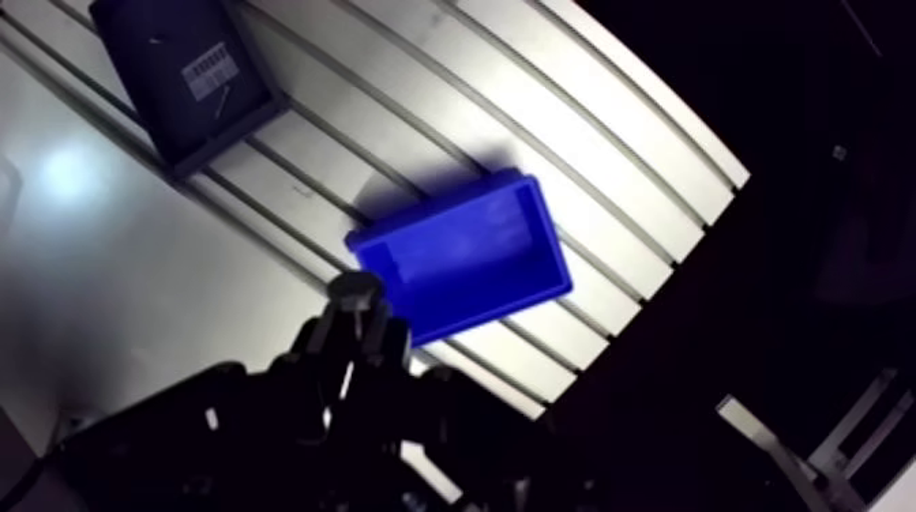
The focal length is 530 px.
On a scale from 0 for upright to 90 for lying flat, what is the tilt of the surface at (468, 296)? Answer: 10 degrees
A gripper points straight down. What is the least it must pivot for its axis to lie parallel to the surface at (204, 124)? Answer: 88 degrees
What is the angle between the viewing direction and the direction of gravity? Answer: 18 degrees
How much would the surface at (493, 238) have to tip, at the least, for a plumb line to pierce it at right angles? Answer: 1 degree
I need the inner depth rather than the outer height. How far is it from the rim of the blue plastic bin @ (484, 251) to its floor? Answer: 68mm
